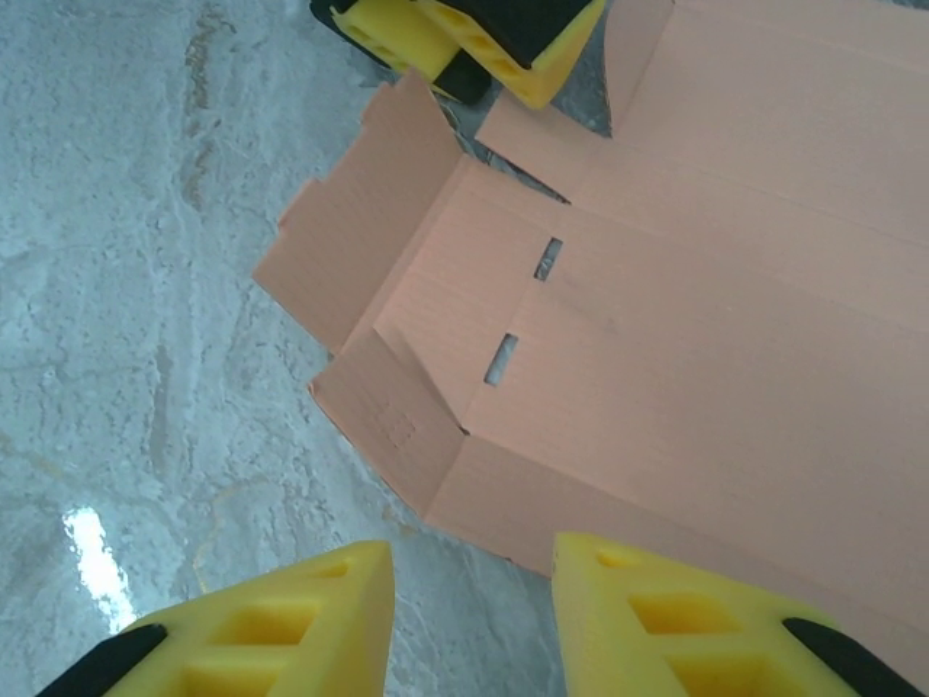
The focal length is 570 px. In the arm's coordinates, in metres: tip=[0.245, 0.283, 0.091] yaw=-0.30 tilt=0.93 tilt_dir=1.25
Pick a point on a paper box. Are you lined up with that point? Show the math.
Paper box: at (697, 262)
Going straight down, the gripper lands at: (464, 600)
Gap right in the image ≈ 0.088 m
Gap up in the image ≈ 0.114 m
Image right, in the arm's axes = (cos(yaw), sin(yaw)) = (cos(-0.30), sin(-0.30)) = (0.955, -0.296)
Image up, in the arm's axes = (-sin(yaw), cos(yaw)) = (0.296, 0.955)
Move = gap right · image right + gap up · image up = 0.088 · (0.955, -0.296) + 0.114 · (0.296, 0.955) = (0.118, 0.083) m
New position = tip + move = (0.245, 0.283) + (0.118, 0.083) = (0.363, 0.366) m
Distance to move = √(0.118² + 0.083²) = 0.144 m
Lined up (within 0.02 m)? 0.144 ≥ 0.02, so no
